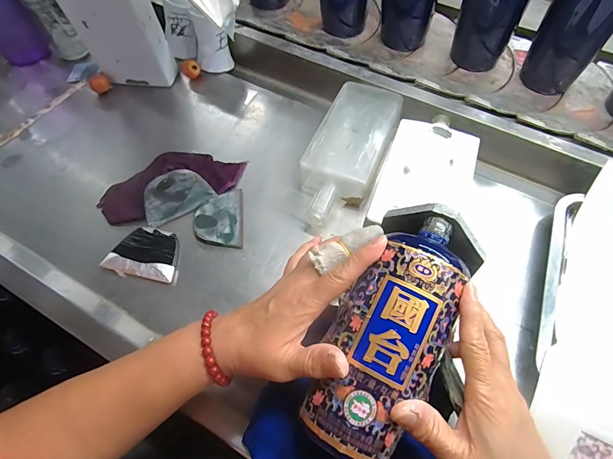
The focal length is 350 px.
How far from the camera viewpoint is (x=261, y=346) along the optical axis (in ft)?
0.871

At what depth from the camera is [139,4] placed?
0.488 m

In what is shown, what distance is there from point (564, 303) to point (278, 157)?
0.388 m

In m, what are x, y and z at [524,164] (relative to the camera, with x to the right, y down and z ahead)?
(0.297, -0.089, 0.460)

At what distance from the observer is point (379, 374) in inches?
9.31

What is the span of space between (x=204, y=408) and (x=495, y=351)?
29.0cm

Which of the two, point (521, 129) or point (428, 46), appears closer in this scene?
point (521, 129)

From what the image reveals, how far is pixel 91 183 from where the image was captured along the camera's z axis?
488mm

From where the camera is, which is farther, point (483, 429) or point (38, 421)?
point (38, 421)

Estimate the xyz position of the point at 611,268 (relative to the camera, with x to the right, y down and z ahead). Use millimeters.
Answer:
(344, 45, 373)

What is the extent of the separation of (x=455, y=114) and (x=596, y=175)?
188 millimetres

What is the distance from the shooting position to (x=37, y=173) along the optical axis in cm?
50.3

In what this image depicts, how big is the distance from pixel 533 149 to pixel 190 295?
0.470 meters

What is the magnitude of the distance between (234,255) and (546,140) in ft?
1.406

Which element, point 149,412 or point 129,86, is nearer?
point 149,412

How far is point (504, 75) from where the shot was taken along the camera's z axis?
51.8 centimetres

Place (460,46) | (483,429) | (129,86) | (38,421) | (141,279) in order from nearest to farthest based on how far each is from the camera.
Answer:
(483,429) < (38,421) < (141,279) < (460,46) < (129,86)

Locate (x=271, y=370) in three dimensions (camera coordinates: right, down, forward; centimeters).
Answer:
(-2.4, 10.2, 25.8)

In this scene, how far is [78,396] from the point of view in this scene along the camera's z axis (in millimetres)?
279

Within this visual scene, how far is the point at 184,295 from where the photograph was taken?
410 mm

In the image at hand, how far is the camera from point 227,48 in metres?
0.583

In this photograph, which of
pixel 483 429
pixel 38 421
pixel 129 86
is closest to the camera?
pixel 483 429

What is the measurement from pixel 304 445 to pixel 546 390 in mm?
219
